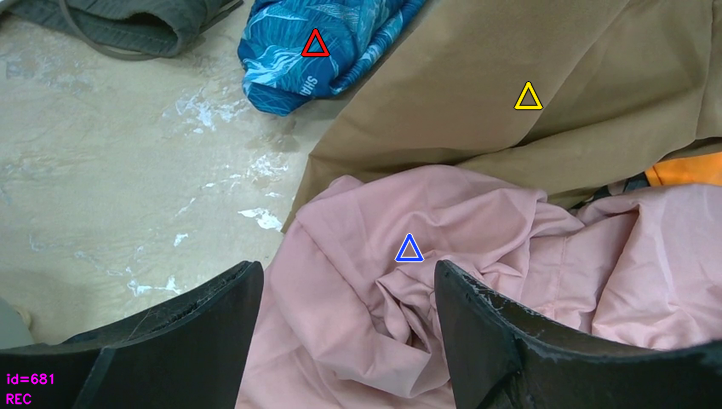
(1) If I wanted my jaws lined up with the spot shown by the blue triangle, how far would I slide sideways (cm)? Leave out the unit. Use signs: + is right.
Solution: 3.8
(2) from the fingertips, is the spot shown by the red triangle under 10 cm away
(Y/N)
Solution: N
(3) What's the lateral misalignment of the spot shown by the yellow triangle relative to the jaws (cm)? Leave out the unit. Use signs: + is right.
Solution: 10.0
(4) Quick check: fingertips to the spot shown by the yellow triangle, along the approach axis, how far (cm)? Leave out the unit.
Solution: 10.5
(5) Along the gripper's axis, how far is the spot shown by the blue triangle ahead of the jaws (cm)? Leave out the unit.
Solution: 7.1
